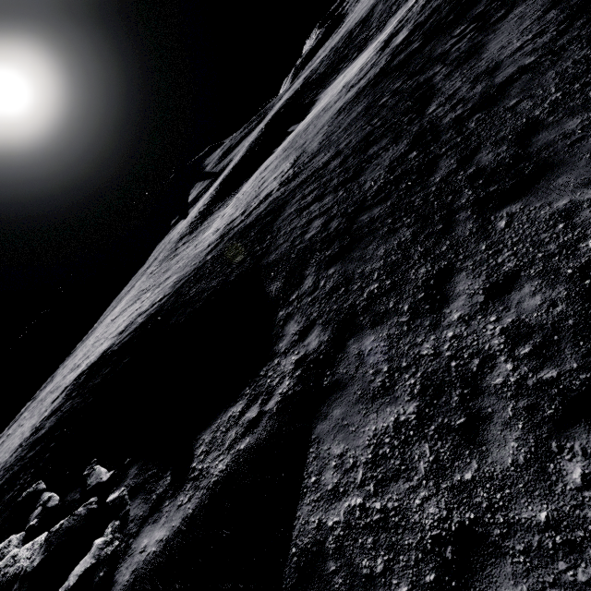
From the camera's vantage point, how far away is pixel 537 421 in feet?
11.7

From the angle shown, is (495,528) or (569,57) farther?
(569,57)

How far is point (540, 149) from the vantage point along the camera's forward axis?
235 inches

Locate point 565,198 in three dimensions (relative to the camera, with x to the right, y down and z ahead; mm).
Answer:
(4610, -1663, 5043)

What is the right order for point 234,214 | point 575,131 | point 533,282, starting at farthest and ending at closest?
point 234,214 → point 575,131 → point 533,282

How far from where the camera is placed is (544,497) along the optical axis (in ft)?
10.4

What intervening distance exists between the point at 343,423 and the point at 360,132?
12348 millimetres

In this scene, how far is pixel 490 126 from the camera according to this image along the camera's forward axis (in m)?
7.39

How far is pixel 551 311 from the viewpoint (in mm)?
4191

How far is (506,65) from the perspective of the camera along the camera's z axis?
28.5 feet

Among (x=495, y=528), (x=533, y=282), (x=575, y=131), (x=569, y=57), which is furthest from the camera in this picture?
(x=569, y=57)

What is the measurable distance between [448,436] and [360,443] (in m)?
1.36

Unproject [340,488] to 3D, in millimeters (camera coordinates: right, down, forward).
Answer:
(695, 2988, 4586)

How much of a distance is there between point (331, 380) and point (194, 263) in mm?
12778

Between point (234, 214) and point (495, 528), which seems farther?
point (234, 214)

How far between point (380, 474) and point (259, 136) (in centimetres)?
4250

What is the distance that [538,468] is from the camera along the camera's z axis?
3.33 meters

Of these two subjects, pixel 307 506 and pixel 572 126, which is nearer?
pixel 307 506

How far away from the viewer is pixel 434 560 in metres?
3.42

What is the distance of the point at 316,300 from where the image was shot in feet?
25.7

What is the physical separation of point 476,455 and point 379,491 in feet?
4.68

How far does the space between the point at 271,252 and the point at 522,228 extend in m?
7.70

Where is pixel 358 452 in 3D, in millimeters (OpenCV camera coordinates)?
(1015, 2512, 4742)
